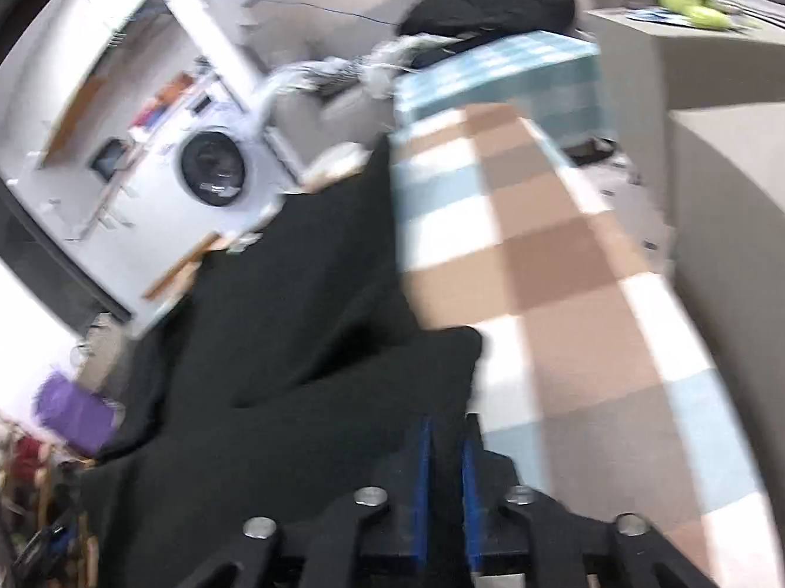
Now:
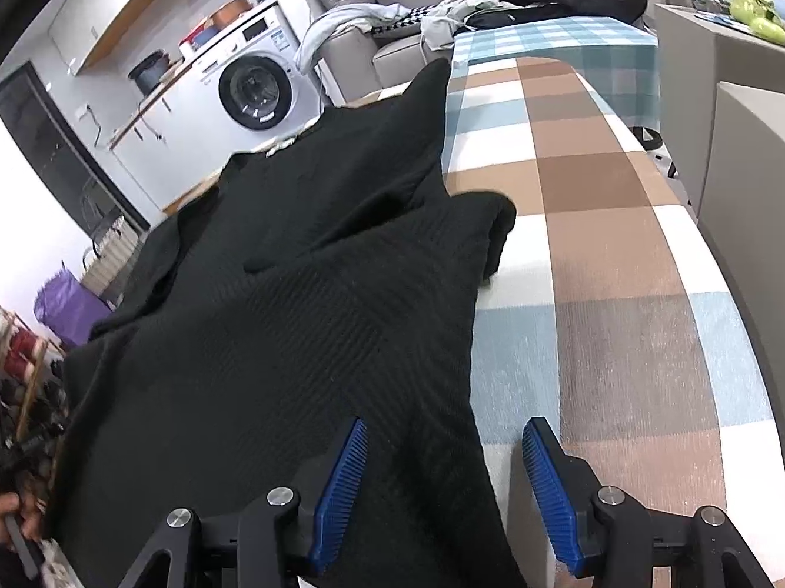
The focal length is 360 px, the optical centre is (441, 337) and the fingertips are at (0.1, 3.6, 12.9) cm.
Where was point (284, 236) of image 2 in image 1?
[264, 366]
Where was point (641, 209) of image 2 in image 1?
[609, 287]
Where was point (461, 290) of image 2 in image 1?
[447, 442]
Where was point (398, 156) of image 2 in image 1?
[356, 270]
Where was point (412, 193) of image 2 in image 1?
[380, 313]
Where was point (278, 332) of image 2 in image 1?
[283, 476]
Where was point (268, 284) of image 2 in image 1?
[263, 429]
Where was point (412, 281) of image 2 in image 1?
[399, 425]
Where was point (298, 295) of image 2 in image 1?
[293, 439]
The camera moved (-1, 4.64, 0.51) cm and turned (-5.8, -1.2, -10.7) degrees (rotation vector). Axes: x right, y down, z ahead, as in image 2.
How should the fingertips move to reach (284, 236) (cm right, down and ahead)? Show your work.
Match in image 1: (264, 366)
Lens distortion: too large to triangulate
Depth by eye ~ 25.1 cm
Right of the camera ~ -12.2 cm
Down from the camera ~ -7.8 cm
From the fingertips = (right, down, depth) - fingertips = (-12.2, -7.8, 25.1) - (0.1, 3.6, 12.9) = (-12.3, -11.4, 12.2) cm
Between the fingers? no
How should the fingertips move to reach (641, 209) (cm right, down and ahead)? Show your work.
Match in image 1: (609, 287)
Lens distortion: too large to triangulate
Depth by eye ~ 17.7 cm
Right of the camera ~ 11.6 cm
Down from the camera ~ -7.5 cm
From the fingertips = (right, down, depth) - fingertips = (11.6, -7.5, 17.7) - (0.1, 3.6, 12.9) = (11.5, -11.1, 4.8) cm
Between the fingers? no
